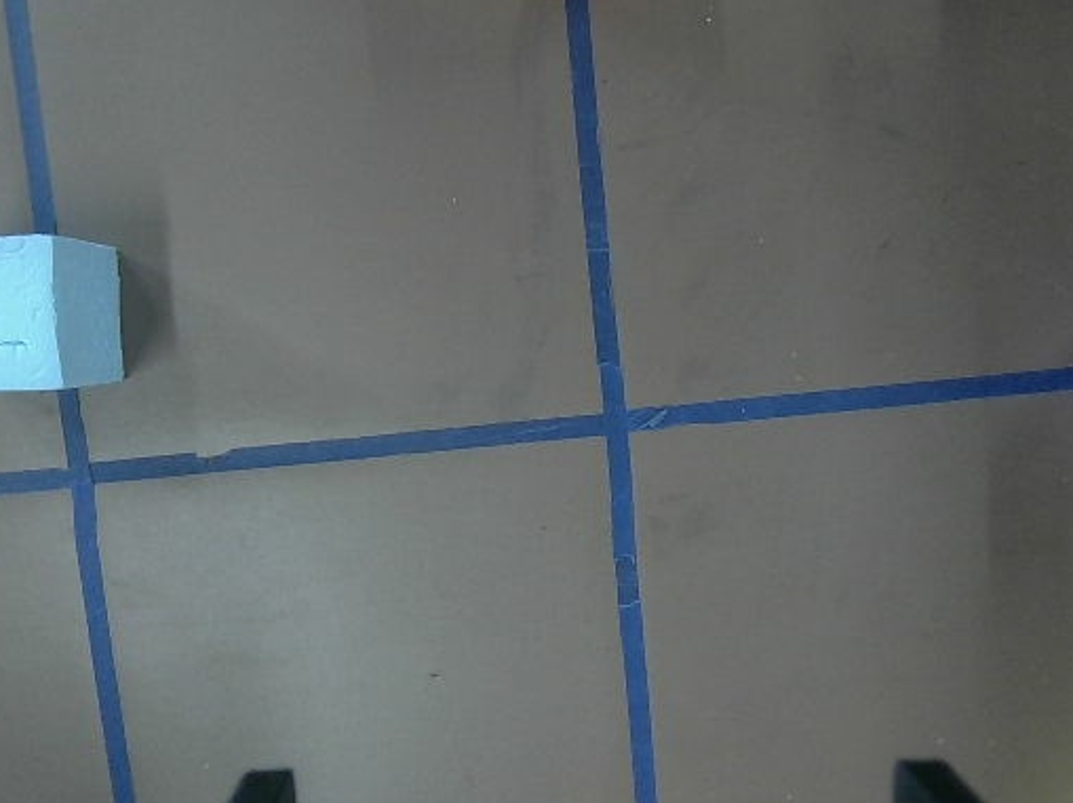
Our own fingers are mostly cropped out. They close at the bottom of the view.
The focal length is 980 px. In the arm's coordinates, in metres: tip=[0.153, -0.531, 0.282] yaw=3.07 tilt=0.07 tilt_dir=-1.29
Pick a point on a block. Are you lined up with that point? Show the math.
Block: pixel (13, 312)
Spot straight below the gripper: (560, 531)
Offset right in the image: about -0.212 m
Offset up in the image: about 0.099 m
Image right, in the arm's axes = (cos(yaw), sin(yaw)) = (cos(3.07), sin(3.07)) = (-0.997, 0.072)
Image up, in the arm's axes = (-sin(yaw), cos(yaw)) = (-0.072, -0.997)
Move = offset right * image right + offset up * image up = -0.212 * (-0.997, 0.072) + 0.099 * (-0.072, -0.997) = (0.204, -0.114) m
Goal = tip + move = (0.153, -0.531) + (0.204, -0.114) = (0.357, -0.645) m
Distance to move = sqrt(0.204^2 + (-0.114)^2) = 0.234 m
Lined up (within 0.02 m)? 0.234 >= 0.02, so no
